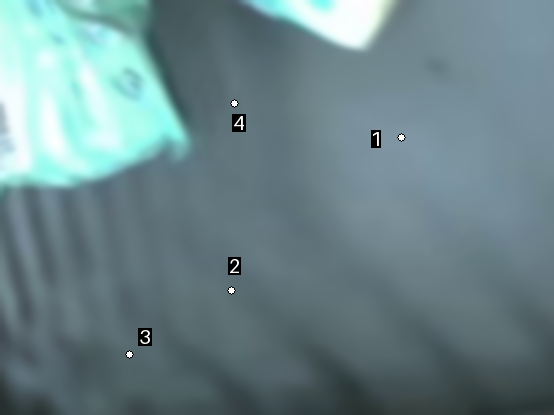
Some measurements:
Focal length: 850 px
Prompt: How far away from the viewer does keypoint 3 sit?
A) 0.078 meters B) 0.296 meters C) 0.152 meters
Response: B

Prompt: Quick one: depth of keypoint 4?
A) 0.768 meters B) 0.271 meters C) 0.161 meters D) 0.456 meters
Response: B

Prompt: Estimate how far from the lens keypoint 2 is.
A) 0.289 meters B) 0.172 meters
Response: A

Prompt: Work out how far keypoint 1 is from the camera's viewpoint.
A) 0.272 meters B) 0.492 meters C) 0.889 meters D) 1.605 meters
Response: A

